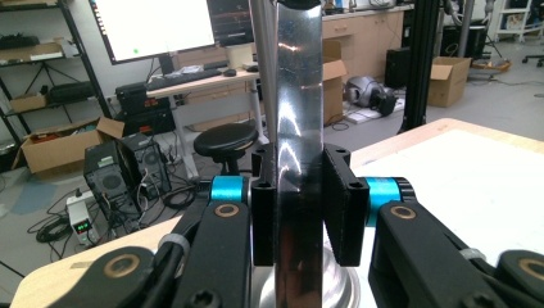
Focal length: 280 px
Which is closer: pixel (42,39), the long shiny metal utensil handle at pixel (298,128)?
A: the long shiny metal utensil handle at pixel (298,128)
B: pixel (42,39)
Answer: A
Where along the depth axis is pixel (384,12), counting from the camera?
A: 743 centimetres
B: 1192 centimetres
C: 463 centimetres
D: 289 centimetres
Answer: D
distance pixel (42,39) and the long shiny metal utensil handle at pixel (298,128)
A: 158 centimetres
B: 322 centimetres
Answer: B
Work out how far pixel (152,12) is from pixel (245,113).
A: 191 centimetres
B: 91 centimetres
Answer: B
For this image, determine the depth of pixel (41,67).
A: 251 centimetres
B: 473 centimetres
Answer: A
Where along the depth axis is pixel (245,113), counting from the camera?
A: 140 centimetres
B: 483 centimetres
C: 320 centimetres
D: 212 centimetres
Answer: D
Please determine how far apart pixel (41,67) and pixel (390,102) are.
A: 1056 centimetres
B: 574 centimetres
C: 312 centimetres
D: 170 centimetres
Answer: C
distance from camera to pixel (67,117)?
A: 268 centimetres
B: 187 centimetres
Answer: A
